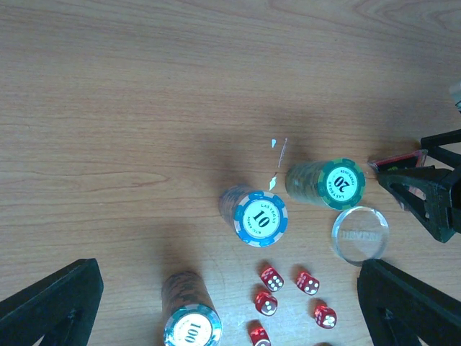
How far ahead of the fingertips, along the approach axis, is the chip stacks at pixel (261,217) (m)? -> 0.096 m
what sideways move puts the gripper in line with the chip stacks at pixel (261,217) (m)? -> right by 0.022 m
